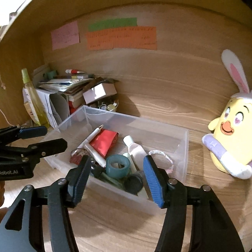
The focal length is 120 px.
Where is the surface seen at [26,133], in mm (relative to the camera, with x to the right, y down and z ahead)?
(-167, 12, 149)

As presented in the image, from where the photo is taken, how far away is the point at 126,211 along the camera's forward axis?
16.7cm

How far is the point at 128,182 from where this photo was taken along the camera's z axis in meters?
0.131

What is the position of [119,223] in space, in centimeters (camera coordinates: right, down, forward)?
(-0.7, 16.0, 15.0)

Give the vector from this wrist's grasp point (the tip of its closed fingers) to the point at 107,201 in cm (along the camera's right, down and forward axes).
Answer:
(-2.1, 9.6, 5.5)

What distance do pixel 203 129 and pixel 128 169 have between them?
27.6 cm

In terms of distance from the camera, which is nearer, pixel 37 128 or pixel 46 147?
pixel 46 147

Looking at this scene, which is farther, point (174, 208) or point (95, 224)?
point (95, 224)

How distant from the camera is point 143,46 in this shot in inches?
9.92

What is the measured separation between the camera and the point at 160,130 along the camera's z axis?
0.798 feet

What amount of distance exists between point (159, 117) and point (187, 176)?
0.644 feet

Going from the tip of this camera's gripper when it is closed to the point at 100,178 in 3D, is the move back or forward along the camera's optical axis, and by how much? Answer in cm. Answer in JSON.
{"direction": "forward", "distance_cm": 5.9}

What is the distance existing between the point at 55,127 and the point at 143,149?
271 millimetres

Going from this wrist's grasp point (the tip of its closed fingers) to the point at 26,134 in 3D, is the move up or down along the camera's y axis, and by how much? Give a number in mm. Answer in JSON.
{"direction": "up", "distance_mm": 26}

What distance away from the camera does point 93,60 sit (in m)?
0.324

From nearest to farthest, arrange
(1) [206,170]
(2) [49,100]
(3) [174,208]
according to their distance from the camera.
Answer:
(3) [174,208] < (1) [206,170] < (2) [49,100]

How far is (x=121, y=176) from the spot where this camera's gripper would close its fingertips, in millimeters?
61

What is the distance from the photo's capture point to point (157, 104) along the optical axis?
0.336 m

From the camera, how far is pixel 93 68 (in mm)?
341

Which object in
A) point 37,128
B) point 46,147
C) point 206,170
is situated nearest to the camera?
point 46,147

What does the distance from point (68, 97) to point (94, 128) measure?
0.120 meters

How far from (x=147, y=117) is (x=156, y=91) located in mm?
89

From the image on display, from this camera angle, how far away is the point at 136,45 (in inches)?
10.12

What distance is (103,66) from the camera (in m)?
0.326

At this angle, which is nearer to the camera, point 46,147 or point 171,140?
point 46,147

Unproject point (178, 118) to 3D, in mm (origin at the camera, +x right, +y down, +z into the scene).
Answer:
(156, -23, 333)

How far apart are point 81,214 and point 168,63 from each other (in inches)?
14.72
